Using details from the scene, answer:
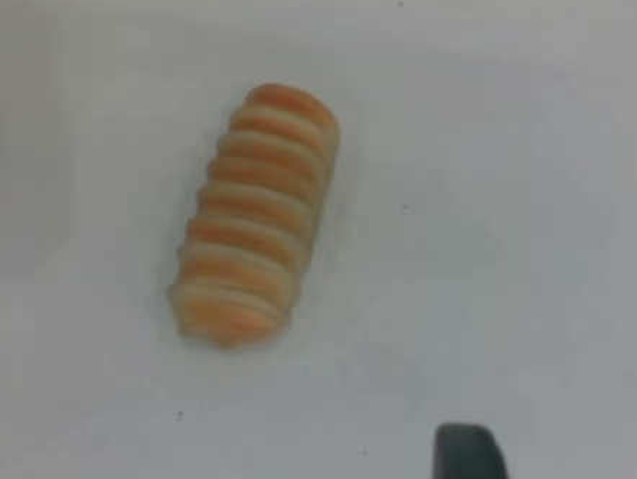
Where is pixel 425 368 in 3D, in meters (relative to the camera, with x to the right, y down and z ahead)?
(0.055, 0.066, 0.450)

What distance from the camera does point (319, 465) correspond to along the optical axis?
42.6 cm

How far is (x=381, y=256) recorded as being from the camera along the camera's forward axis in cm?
47.2

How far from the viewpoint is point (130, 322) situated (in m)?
0.45

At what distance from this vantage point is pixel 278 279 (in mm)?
420

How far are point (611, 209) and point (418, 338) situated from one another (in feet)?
0.45

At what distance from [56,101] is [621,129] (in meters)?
0.32

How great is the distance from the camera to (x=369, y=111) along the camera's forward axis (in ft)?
1.66

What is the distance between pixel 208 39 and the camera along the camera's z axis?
0.52m

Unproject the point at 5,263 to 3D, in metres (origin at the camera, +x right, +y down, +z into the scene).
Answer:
(-0.162, 0.012, 0.453)

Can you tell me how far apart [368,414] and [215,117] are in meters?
0.19

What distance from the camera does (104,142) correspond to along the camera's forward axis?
485 mm

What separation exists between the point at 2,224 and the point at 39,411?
0.339ft

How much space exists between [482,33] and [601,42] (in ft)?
0.24

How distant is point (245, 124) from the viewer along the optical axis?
451mm

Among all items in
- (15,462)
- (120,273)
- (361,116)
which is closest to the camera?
(15,462)

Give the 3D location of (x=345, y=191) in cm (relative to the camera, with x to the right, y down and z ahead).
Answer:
(1.5, -2.7, 48.6)

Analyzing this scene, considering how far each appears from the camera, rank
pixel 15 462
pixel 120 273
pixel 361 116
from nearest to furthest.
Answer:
pixel 15 462
pixel 120 273
pixel 361 116

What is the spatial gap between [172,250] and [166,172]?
0.152ft

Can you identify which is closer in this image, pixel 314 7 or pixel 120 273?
pixel 120 273

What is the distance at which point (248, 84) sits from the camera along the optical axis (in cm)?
50.7

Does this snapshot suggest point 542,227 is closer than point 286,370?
No

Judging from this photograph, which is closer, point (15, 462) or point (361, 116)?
point (15, 462)
